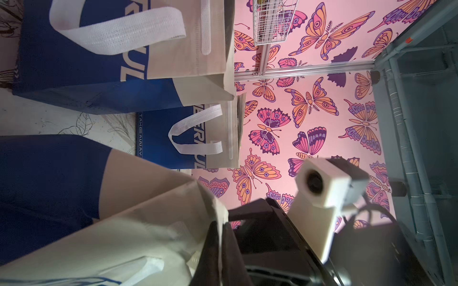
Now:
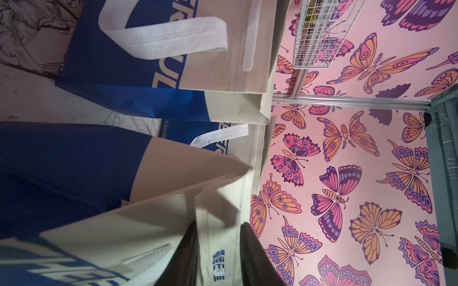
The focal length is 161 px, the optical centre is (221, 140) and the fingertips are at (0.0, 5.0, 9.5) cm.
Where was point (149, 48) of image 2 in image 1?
[111, 44]
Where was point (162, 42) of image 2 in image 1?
[122, 36]
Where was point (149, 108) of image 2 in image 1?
[121, 103]
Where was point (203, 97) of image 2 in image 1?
[172, 84]
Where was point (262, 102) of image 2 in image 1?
[224, 80]
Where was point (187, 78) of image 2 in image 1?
[154, 68]
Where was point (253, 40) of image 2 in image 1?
[208, 25]
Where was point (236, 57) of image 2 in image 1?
[196, 42]
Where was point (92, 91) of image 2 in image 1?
[56, 94]
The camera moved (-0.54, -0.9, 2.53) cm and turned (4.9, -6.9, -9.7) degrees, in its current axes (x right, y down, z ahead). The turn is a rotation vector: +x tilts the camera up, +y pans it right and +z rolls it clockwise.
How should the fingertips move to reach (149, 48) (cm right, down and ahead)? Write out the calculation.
Same point in image 1: (111, 44)
Lens distortion: small
Corrected for the turn = (111, 44) rotated by (-4.9, 6.9, 9.7) degrees = (156, 53)
Parallax in x = 156 − 149 = 7 px, too small to triangulate
Estimated depth ≈ 16.0 cm
Right of the camera ≈ -7.1 cm
Down from the camera ≈ -8.5 cm
Offset = (right, down, depth) − fingertips = (-7.1, -8.5, 16.0) − (0.0, 5.0, 9.5) = (-7.1, -13.5, 6.5) cm
Between the fingers? no
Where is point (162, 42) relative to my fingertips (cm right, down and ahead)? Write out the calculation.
Same point in image 1: (122, 36)
Lens distortion: small
Corrected for the turn = (122, 36) rotated by (-4.9, 6.9, 9.7) degrees = (166, 48)
Parallax in y = 48 − 42 = 6 px, too small to triangulate
Estimated depth ≈ 15.6 cm
Right of the camera ≈ -5.7 cm
Down from the camera ≈ -8.9 cm
Offset = (right, down, depth) − fingertips = (-5.7, -8.9, 15.6) − (0.0, 5.0, 9.5) = (-5.7, -13.9, 6.1) cm
Between the fingers? no
